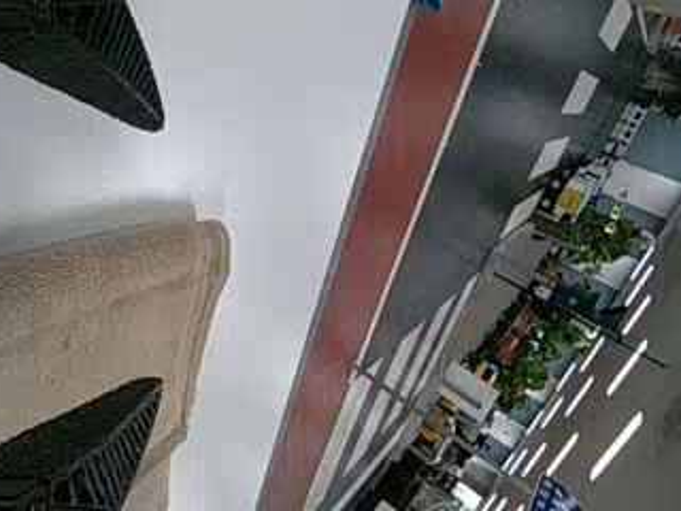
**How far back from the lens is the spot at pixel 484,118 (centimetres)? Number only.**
346.0

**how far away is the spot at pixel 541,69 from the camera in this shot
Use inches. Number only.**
163.3

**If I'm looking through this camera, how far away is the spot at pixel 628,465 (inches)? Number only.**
216.5

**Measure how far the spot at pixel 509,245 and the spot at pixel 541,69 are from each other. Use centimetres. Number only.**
381.5

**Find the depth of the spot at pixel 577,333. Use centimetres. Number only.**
1334.5

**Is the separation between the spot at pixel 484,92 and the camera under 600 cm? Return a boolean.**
True

